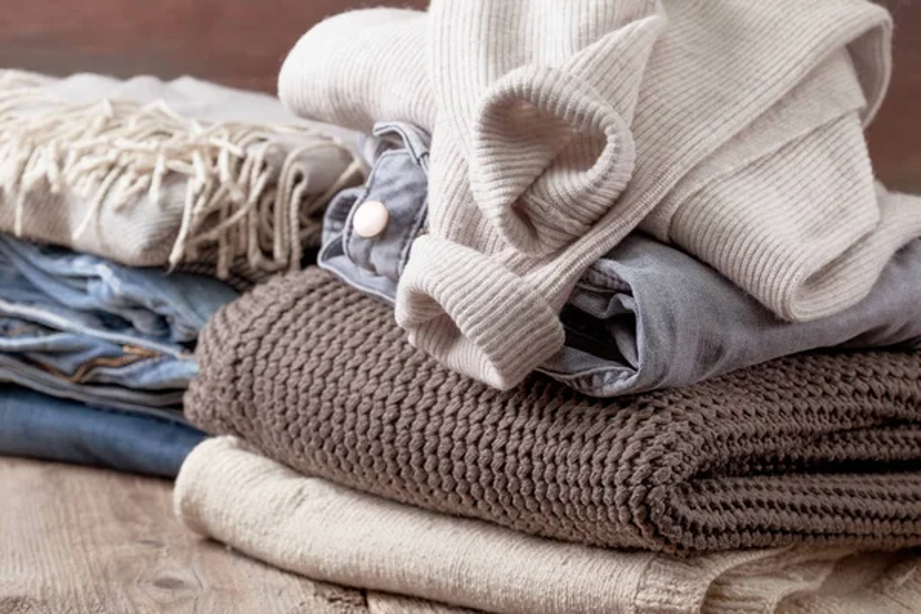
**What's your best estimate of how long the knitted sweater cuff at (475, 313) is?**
approx. 9.0 cm

